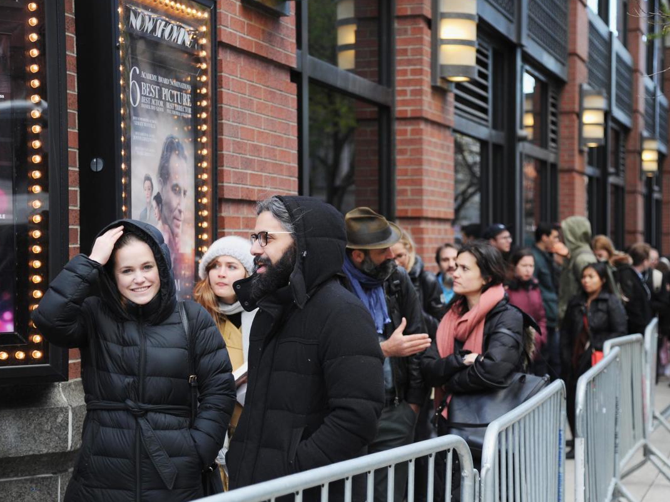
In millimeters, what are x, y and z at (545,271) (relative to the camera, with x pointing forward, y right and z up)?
(8718, 2063, -202)

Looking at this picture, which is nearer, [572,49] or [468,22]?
[468,22]

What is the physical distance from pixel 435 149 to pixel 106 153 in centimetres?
476

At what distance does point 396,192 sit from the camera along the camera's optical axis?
8369mm

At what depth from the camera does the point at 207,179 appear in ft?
17.0

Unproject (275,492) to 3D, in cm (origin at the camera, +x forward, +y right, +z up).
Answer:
(215, -14, -58)

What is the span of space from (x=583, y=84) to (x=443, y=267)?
839cm

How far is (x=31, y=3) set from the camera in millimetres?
4004

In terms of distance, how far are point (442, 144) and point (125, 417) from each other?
6108 mm

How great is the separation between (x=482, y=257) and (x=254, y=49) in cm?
203

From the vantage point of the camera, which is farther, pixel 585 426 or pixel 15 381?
pixel 585 426

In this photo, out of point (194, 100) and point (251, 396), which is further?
point (194, 100)

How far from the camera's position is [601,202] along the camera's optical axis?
18.2 meters

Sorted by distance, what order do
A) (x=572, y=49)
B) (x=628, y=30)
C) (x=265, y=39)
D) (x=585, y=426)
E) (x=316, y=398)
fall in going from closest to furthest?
1. (x=316, y=398)
2. (x=585, y=426)
3. (x=265, y=39)
4. (x=572, y=49)
5. (x=628, y=30)

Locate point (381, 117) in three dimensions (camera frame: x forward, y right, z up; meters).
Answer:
(8.29, 0.43, 1.24)

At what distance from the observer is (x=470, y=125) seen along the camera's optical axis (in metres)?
9.92

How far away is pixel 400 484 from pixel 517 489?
109 centimetres

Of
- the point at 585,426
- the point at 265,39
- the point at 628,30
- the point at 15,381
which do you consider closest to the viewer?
the point at 15,381

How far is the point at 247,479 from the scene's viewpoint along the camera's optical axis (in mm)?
2977

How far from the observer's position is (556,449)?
423 cm

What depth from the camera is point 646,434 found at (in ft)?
22.6

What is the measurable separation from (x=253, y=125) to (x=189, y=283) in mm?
1263

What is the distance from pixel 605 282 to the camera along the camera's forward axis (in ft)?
25.8
